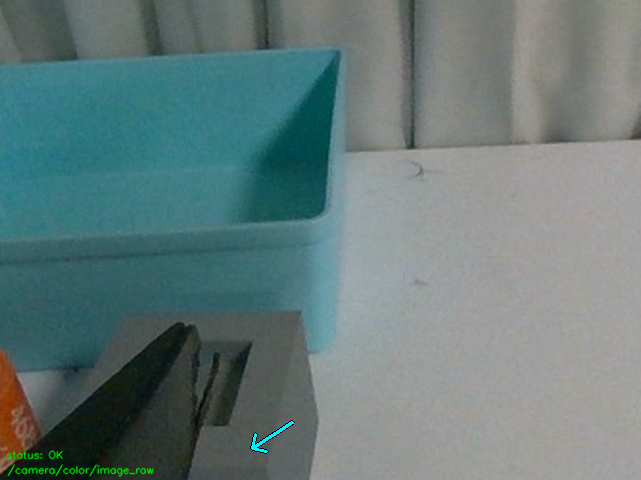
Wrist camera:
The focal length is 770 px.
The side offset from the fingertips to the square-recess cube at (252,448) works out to 0.07 m left.
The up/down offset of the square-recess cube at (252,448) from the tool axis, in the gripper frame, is 0.18 m down.
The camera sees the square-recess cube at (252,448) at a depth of 0.30 m.
